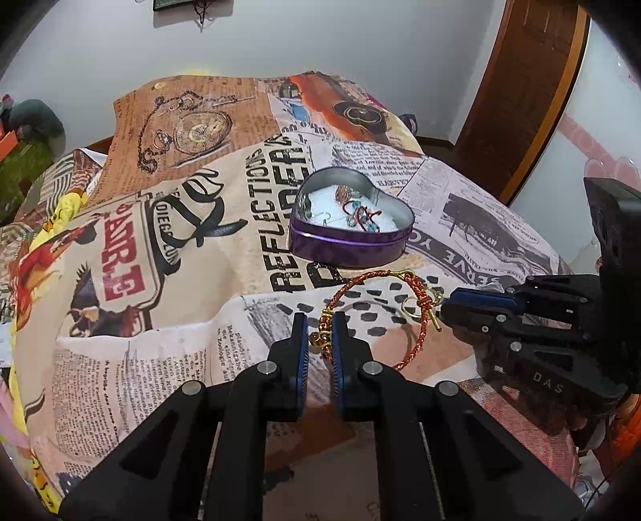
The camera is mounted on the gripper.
| nearest pick (the spot at [191, 214], the spot at [248, 291]) | the spot at [248, 291] |
| depth reading for the spot at [315, 249] | 7 in |
| depth diff the spot at [146, 164] - the spot at [435, 370] | 9 in |
| the spot at [447, 273] camera distance | 7 in |
| the spot at [146, 250] observed depth | 7 in |
